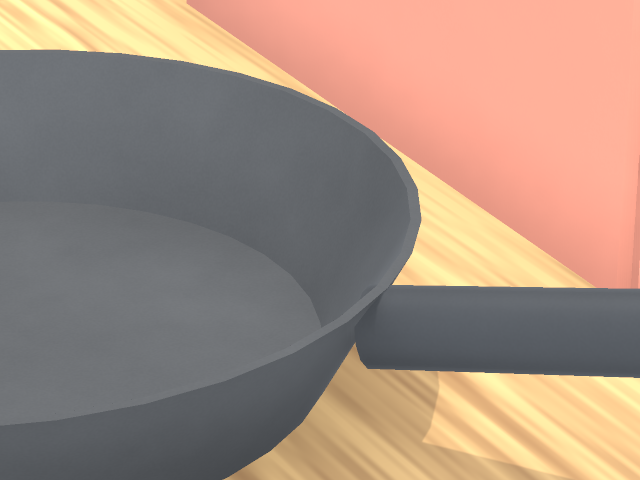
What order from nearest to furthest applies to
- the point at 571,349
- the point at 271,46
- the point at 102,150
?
the point at 571,349 → the point at 102,150 → the point at 271,46

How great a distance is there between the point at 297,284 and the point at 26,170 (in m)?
0.108

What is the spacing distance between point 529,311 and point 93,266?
0.569 ft

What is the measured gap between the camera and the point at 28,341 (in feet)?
2.093

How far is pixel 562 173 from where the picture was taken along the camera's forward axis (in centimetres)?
68.0

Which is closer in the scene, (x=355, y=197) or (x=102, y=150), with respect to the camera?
(x=355, y=197)

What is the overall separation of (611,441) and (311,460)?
7.9cm

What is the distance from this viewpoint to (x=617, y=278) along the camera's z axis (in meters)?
0.666

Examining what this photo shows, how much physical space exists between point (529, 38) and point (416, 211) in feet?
0.293

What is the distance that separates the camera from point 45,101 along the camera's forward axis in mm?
725

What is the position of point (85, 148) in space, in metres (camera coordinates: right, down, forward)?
(-0.074, -0.029, 0.722)

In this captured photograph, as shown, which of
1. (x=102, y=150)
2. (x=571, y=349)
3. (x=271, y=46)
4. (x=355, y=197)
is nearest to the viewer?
(x=571, y=349)

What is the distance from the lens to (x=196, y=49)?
855mm

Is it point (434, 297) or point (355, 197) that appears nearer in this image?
point (434, 297)

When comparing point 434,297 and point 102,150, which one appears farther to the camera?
point 102,150

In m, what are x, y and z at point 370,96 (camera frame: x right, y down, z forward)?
(0.017, -0.049, 0.779)

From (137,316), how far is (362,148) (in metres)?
0.082

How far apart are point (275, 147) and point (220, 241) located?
0.033 m

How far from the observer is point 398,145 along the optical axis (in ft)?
2.521

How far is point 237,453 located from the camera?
0.572m

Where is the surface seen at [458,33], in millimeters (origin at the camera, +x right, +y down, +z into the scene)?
(44, -65, 717)

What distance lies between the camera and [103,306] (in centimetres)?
65.7

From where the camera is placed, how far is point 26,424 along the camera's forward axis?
516mm
